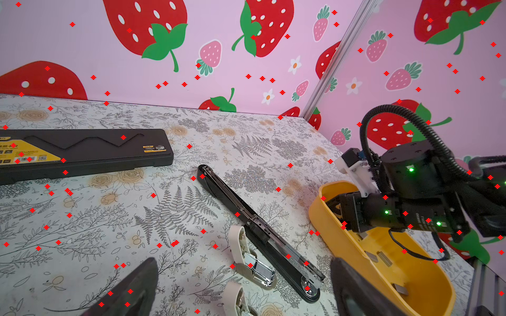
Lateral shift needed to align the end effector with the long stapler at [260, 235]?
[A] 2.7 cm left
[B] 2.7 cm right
B
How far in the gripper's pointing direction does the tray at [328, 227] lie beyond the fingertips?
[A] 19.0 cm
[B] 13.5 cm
A
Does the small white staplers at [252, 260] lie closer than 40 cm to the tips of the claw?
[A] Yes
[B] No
A
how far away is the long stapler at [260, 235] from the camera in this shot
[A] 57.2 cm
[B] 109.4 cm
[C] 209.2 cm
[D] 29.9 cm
D
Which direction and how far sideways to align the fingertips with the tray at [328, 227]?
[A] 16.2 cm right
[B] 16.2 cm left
A
